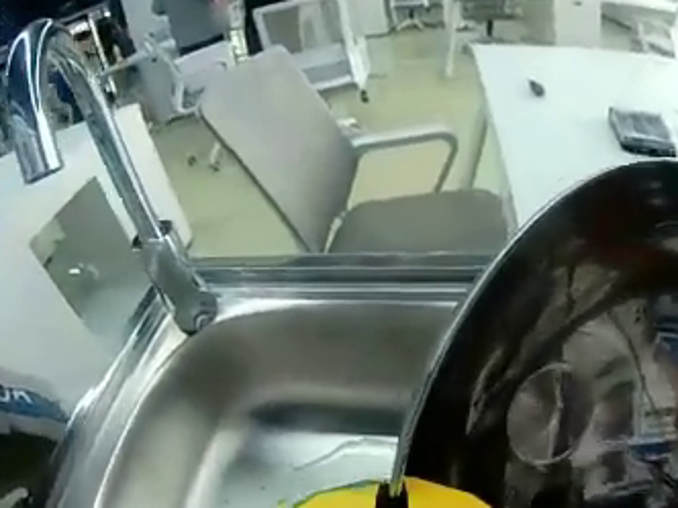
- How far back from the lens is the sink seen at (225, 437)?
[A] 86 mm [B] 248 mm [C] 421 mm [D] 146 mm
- C
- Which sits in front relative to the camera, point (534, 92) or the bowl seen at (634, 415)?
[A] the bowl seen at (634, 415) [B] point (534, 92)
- A
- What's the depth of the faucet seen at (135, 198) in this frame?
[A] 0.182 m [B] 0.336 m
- B
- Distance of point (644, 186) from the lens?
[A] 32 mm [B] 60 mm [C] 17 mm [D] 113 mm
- D
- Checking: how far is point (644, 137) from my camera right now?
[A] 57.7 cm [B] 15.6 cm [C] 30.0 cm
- A
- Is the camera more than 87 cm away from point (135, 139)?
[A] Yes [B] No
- A
